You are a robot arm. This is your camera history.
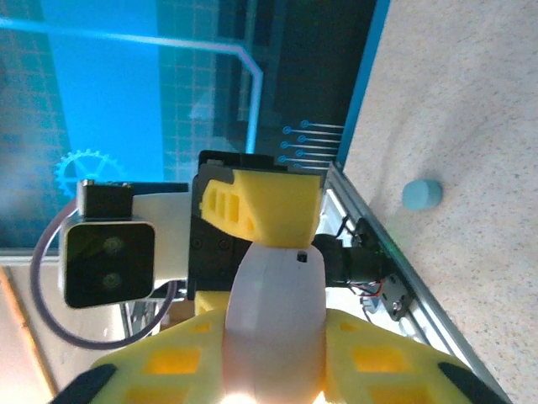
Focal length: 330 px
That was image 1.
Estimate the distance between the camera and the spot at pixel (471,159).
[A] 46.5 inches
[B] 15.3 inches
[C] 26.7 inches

[B]

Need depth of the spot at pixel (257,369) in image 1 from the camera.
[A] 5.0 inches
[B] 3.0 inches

[B]

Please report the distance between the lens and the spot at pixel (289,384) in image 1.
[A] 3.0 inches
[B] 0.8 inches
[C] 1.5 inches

[A]

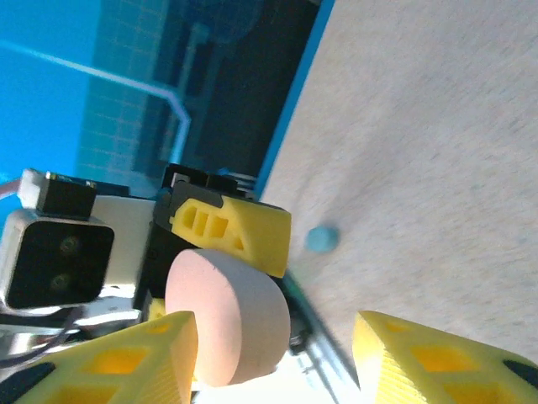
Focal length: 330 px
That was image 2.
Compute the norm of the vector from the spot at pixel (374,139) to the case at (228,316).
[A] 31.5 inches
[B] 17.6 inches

[B]

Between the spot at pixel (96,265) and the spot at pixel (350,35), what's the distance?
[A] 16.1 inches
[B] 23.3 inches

[B]

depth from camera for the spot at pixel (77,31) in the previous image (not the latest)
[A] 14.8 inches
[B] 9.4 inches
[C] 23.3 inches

[C]

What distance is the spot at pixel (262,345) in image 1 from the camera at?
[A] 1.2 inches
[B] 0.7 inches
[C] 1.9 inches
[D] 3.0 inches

[D]

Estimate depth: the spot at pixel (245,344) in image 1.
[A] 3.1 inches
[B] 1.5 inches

[A]

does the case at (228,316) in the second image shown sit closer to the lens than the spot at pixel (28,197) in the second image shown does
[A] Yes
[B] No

[A]

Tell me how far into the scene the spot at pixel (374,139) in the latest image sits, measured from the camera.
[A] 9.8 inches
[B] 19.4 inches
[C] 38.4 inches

[B]

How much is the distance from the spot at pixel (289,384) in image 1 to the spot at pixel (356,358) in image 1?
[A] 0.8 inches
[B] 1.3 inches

[A]

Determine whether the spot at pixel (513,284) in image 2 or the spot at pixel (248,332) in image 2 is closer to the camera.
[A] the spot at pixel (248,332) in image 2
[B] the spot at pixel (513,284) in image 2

[A]

